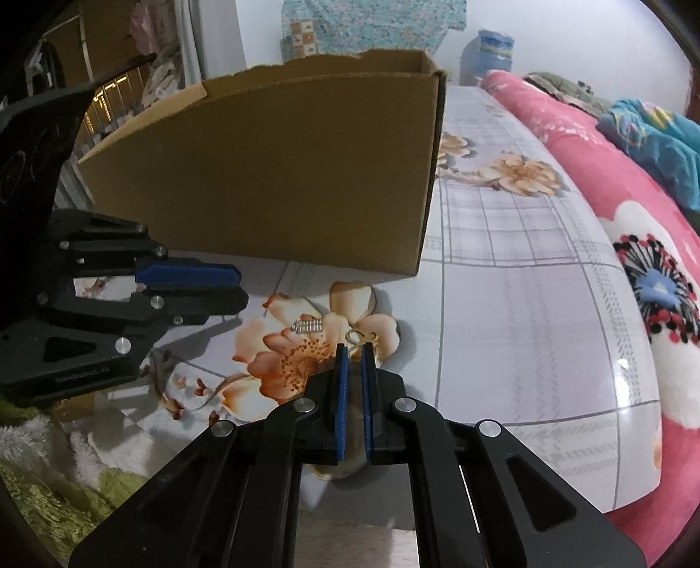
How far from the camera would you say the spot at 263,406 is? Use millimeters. Roughly 118 mm
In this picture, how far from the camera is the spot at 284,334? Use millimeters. Roughly 142 mm
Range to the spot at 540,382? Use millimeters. Roughly 106 mm
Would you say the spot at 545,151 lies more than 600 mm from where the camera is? Nope
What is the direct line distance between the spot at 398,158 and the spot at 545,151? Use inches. Roughly 11.2 in
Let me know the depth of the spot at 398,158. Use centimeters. Roughly 9.8 cm
